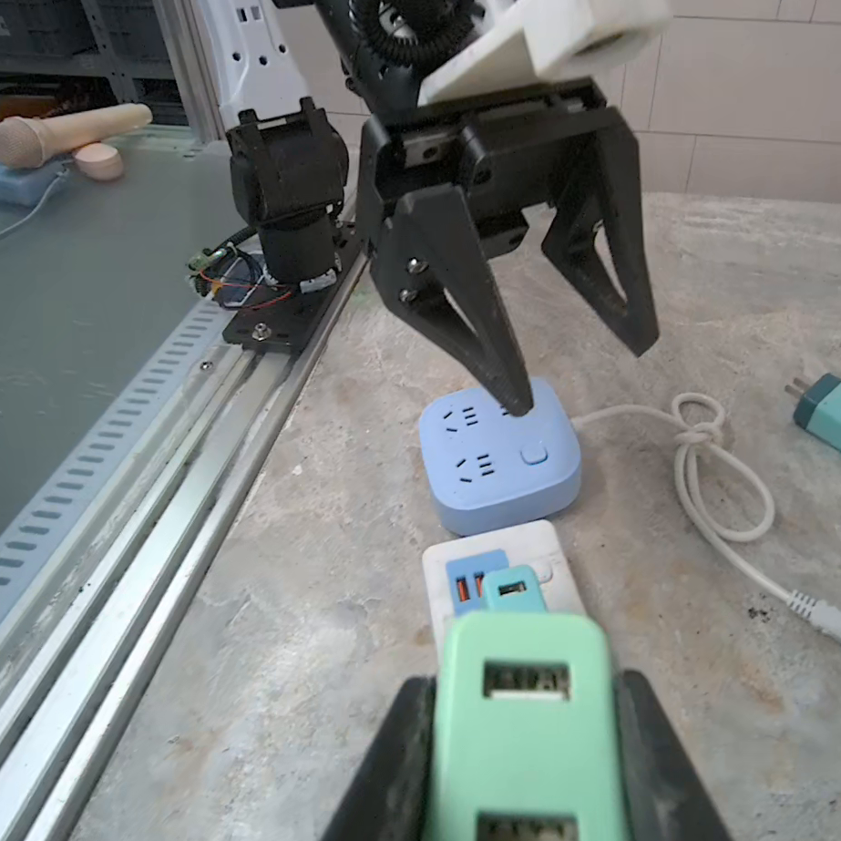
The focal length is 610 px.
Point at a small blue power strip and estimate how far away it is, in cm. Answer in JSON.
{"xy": [498, 465], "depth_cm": 38.4}
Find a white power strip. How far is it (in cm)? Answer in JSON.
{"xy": [523, 544], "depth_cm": 35.3}
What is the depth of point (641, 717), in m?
0.081
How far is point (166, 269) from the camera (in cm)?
59.6
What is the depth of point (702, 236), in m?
0.690
